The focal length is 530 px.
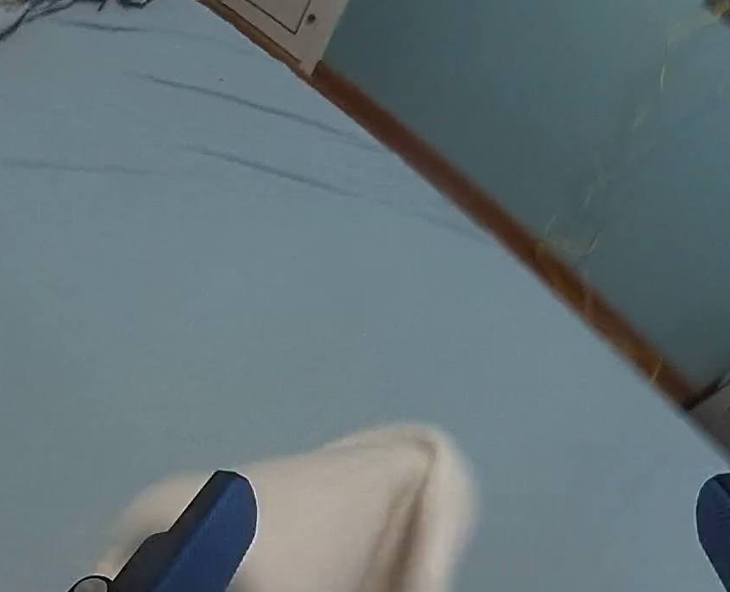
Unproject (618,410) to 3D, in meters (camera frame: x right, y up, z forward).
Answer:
(0.287, -0.132, 0.549)

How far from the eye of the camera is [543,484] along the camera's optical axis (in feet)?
1.477

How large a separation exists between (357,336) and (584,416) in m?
0.260

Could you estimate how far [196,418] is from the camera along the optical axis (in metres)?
0.376

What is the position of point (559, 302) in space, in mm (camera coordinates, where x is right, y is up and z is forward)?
(242, -8, 631)

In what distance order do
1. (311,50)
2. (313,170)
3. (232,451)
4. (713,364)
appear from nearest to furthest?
(232,451) < (313,170) < (713,364) < (311,50)

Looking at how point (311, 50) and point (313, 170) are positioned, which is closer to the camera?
point (313, 170)

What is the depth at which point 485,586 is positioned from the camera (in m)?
0.367

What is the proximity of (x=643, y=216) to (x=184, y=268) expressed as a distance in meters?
1.312

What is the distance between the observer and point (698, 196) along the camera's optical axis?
122.0 cm

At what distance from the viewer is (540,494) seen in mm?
442

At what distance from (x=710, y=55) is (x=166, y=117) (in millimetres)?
1256

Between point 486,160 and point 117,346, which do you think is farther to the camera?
point 486,160

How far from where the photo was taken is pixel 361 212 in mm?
587

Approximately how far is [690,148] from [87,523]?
57.89 inches

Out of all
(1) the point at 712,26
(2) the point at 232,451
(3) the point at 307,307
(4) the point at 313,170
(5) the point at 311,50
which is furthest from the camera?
(5) the point at 311,50

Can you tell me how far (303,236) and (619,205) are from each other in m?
1.168

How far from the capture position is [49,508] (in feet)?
0.953

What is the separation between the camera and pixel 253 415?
0.395 metres

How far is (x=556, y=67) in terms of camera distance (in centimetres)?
132.2

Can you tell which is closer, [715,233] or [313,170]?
[313,170]

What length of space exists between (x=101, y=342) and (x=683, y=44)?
139.9 centimetres

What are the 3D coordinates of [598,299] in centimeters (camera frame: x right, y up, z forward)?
(72.6, -0.7, 154.9)
